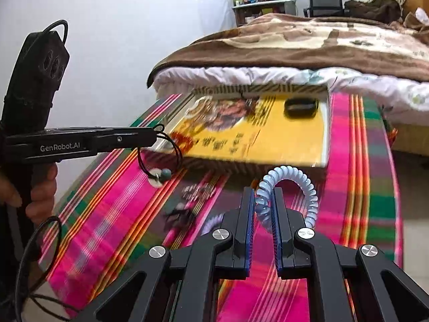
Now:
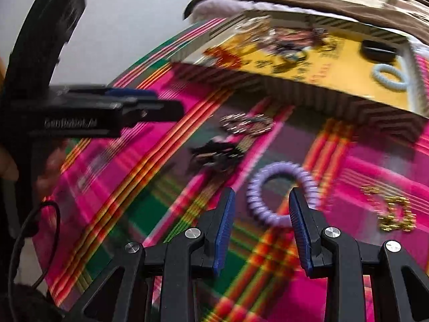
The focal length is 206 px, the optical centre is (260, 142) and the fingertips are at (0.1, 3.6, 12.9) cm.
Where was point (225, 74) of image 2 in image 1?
[179, 158]
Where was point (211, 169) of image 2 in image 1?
[178, 226]
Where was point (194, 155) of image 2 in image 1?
[166, 218]
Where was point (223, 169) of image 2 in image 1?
[186, 224]
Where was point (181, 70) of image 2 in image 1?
[149, 155]
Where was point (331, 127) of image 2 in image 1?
[256, 185]
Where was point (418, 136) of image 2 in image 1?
[325, 178]
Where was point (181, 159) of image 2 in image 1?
[159, 222]
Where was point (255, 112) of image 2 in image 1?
[203, 182]
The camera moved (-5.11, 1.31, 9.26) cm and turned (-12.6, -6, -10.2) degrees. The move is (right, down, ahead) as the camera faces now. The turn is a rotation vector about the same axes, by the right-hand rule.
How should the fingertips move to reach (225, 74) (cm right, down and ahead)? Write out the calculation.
Match in image 1: (179, 158)
Lens distortion: too large to triangulate
Depth by eye: about 22.0 cm
Right of the camera: about -3.9 cm
Down from the camera: about -7.5 cm
From the fingertips = (right, down, depth) - fingertips = (-3.9, -7.5, 22.0) - (0.1, 3.6, 12.9) = (-4.0, -11.1, 9.1) cm
Would the fingertips close on that exact spot? no
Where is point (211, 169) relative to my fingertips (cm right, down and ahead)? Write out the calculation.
Match in image 1: (178, 226)
Lens distortion: too large to triangulate
Depth by eye: about 17.2 cm
Right of the camera: about -4.2 cm
Down from the camera: about 2.4 cm
From the fingertips = (right, down, depth) - fingertips = (-4.2, 2.4, 17.2) - (0.1, 3.6, 12.9) = (-4.3, -1.2, 4.3) cm
Would the fingertips close on that exact spot? no
